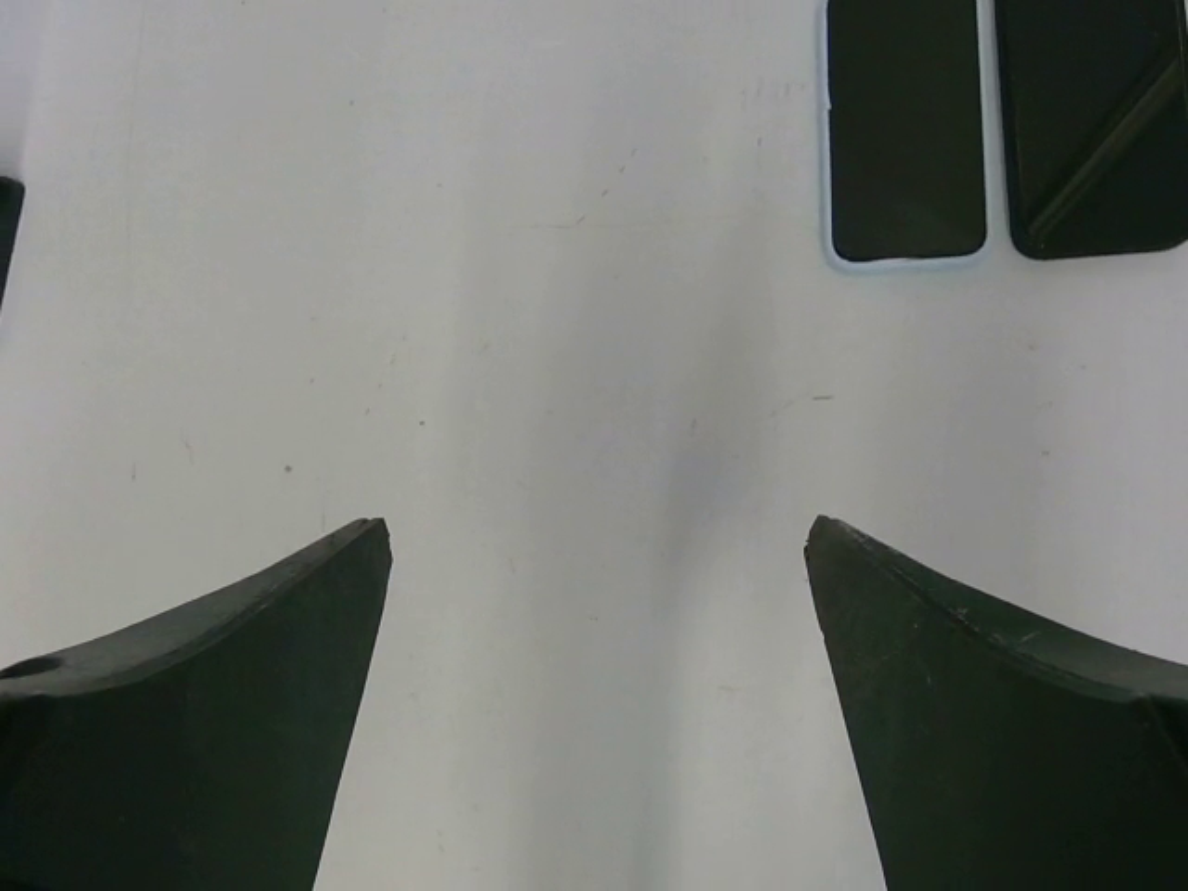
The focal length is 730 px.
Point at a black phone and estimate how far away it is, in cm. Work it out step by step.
Position in the image: (904, 127)
Edges: (828, 131), (980, 126)
Size in pixels = √((980 − 828)² + (131 − 126)²) = 152 px
Real size ≈ 7.0 cm
Distance = focal length × real size / size in pixels = 730 × 7.0 / 152 = 33.6 cm
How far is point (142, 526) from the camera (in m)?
0.425
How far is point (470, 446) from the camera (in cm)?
38.8
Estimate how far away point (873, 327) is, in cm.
35.2
